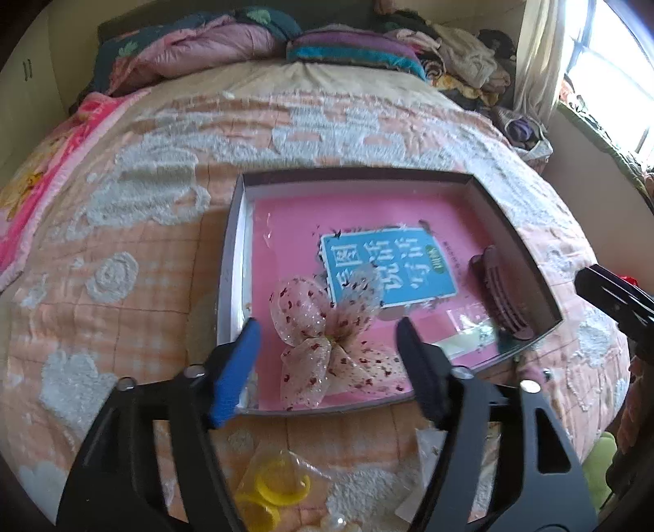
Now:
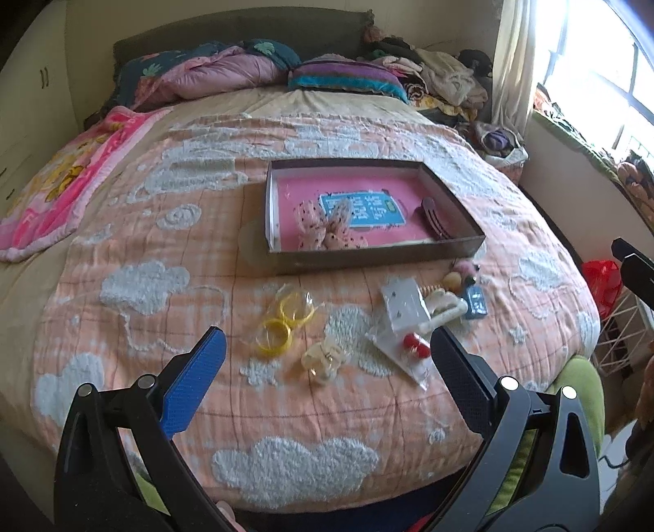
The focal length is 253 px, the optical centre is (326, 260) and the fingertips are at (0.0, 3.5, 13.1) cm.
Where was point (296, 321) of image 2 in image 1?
[284, 501]
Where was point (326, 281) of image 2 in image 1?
[330, 430]
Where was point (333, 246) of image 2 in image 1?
[345, 376]
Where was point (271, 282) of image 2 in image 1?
[240, 432]
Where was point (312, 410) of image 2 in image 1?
out of view
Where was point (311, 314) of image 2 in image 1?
[306, 491]
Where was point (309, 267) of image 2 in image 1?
[301, 414]
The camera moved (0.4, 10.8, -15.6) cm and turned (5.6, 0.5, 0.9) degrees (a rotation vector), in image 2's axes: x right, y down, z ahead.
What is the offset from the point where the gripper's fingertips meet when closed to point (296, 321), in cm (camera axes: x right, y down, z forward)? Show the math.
Same point in image 1: (284, 501)
Lens distortion: too large to triangulate
Depth by eye ~ 24.5 cm
Right of the camera = (x - centre x) * depth / focal length = (296 - 326) * 24.5 / 253 = -2.9 cm
Down from the camera = (y - centre y) * depth / focal length = (321 - 260) * 24.5 / 253 = 5.9 cm
From the fingertips = (right, down, depth) - fingertips = (-2.9, 5.9, 24.5) - (0.0, 3.5, 13.1) = (-2.9, 2.4, 11.4) cm
Between the fingers? no
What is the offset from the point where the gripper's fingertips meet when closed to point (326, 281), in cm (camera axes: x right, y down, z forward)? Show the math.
Same point in image 1: (330, 430)
Lens distortion: too large to triangulate
Depth by eye ~ 28.9 cm
Right of the camera = (x - centre x) * depth / focal length = (326 - 326) * 28.9 / 253 = 0.0 cm
Down from the camera = (y - centre y) * depth / focal length = (281 - 260) * 28.9 / 253 = 2.4 cm
From the fingertips = (right, down, depth) - fingertips = (0.0, 2.4, 28.9) - (0.0, 3.5, 13.1) = (0.0, -1.1, 15.8) cm
Between the fingers? no
